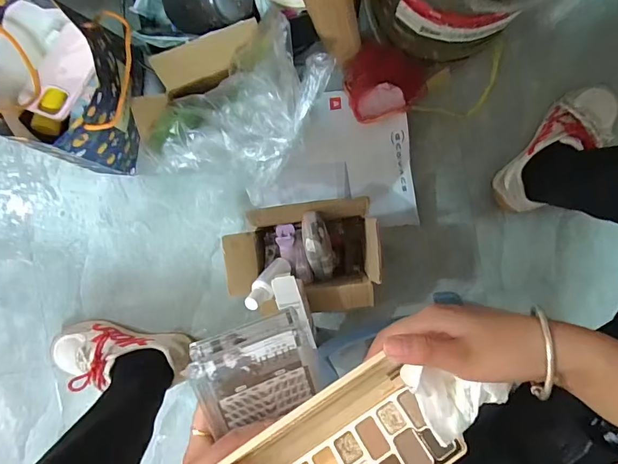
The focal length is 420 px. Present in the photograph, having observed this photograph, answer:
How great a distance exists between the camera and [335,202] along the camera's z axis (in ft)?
2.001

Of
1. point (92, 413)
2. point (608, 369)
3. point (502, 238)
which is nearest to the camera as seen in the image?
point (608, 369)

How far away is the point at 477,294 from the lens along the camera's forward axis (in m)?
0.740

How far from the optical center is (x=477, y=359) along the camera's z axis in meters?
0.258

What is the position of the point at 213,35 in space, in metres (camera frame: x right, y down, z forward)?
(-0.136, -0.282, 0.600)

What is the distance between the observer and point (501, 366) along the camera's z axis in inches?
10.14

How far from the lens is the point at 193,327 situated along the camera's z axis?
2.486 feet

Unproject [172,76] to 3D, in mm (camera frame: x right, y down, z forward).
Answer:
(-203, -231, 622)

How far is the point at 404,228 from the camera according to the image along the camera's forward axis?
746 mm

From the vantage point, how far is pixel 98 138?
0.604m

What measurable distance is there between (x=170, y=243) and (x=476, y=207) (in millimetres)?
554

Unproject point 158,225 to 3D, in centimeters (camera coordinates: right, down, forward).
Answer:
(-27.6, -1.2, 76.7)

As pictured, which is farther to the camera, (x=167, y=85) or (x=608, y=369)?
(x=167, y=85)

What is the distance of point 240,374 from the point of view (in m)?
0.302

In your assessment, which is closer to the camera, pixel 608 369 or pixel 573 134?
pixel 608 369

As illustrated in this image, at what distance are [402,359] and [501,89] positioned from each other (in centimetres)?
62.5

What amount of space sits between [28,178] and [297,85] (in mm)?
576

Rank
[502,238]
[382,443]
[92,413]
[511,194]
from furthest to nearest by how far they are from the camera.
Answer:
[502,238], [511,194], [92,413], [382,443]

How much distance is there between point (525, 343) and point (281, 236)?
43.6 centimetres

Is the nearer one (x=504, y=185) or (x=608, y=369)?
(x=608, y=369)

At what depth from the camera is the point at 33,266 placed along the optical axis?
0.789 metres

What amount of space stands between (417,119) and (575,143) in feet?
0.792

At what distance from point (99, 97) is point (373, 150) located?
424mm
